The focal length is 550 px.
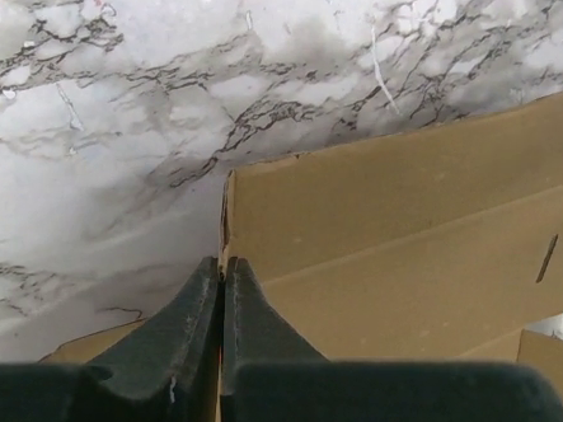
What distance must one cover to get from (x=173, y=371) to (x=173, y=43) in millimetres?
149

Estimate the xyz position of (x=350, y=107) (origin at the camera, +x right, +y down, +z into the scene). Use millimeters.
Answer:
(29, -44, 235)

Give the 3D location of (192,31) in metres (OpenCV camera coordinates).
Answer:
(-0.033, -0.066, 0.198)

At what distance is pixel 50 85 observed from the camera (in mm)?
181

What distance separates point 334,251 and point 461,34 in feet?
0.42

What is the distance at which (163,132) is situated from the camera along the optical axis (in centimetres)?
20.2

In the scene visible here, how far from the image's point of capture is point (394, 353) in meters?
0.25

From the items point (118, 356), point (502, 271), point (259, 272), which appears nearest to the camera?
point (118, 356)

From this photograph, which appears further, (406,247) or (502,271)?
(502,271)

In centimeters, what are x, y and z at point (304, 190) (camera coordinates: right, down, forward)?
(0.7, -0.7, 17.4)

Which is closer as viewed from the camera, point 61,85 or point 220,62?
point 61,85

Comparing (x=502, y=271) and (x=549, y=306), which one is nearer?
(x=502, y=271)

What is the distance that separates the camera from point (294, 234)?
0.591ft

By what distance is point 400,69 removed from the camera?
242 millimetres

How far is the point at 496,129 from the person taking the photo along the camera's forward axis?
0.21 meters

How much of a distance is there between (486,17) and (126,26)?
166 millimetres

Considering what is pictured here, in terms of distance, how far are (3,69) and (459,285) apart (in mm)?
203

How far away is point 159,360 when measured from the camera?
8.0 cm

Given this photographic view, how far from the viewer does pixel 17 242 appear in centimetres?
18.7

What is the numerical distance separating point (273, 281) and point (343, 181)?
0.04 meters

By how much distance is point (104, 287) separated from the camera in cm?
20.5

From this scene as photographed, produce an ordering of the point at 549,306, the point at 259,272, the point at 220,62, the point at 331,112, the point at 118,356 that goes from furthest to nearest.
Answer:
1. the point at 549,306
2. the point at 331,112
3. the point at 220,62
4. the point at 259,272
5. the point at 118,356

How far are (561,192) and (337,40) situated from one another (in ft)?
0.40
